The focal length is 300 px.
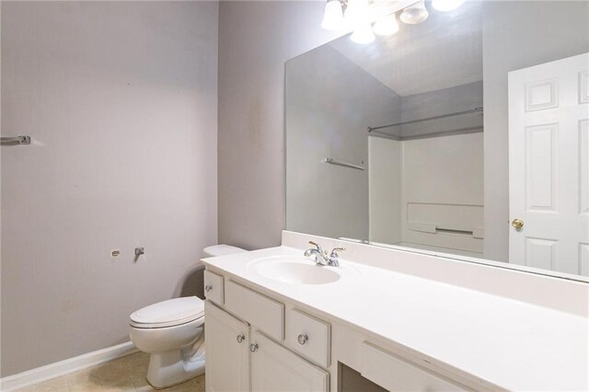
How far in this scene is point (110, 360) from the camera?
196 cm

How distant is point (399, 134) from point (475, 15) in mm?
482

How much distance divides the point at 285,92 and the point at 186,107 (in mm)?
880

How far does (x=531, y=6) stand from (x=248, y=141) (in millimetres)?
1585

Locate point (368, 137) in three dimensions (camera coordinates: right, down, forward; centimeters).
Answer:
(36, -28, 145)

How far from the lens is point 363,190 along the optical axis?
4.86ft

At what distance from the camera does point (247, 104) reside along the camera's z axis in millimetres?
2096

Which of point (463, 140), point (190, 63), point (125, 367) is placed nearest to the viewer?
point (463, 140)

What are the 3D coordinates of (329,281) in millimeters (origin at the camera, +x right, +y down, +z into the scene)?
(147, 354, 1253)

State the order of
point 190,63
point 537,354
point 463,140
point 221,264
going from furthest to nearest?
point 190,63 → point 221,264 → point 463,140 → point 537,354

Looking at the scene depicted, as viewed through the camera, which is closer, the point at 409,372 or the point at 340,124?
the point at 409,372

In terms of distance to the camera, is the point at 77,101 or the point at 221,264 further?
the point at 77,101

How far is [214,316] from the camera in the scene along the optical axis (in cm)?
136

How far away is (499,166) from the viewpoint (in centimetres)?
100

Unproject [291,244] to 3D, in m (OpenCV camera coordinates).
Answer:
(-0.02, 0.28, 1.75)

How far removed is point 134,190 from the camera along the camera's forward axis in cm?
204

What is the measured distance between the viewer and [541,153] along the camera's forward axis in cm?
90

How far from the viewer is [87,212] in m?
1.87

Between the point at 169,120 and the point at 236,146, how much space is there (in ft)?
1.69

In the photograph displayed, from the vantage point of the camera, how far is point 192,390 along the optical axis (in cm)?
167

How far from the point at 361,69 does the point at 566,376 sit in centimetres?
134

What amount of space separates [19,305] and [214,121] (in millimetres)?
1662
